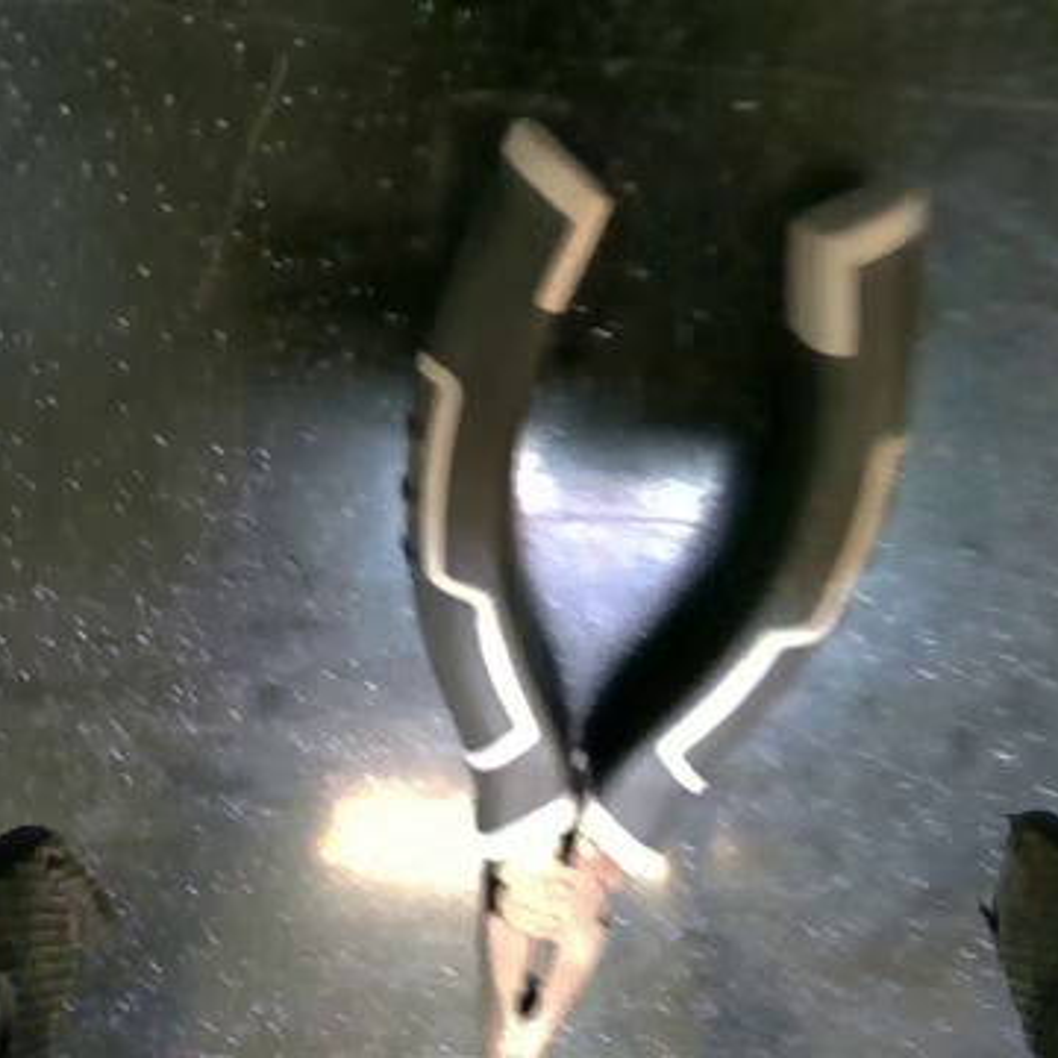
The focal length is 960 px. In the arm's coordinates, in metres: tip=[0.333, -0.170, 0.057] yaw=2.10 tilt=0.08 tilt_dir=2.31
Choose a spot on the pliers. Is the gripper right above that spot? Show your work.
Pliers: pixel (583, 797)
Spot straight below the gripper: (506, 700)
Offset right in the picture ~ 0.012 m
Offset up in the picture ~ -0.025 m
Picture right, in the arm's axes = (cos(yaw), sin(yaw)) = (cos(2.10), sin(2.10)) = (-0.505, 0.863)
Picture up, in the arm's axes = (-sin(yaw), cos(yaw)) = (-0.863, -0.505)
Move = offset right * picture right + offset up * picture up = 0.012 * (-0.505, 0.863) + (-0.025) * (-0.863, -0.505) = (0.016, 0.023) m
Goal = tip + move = (0.333, -0.170) + (0.016, 0.023) = (0.349, -0.147) m
Length of the move = sqrt(0.016**2 + 0.023**2) = 0.028 m
Lined up (within 0.02 m)? 0.028 >= 0.02, so no
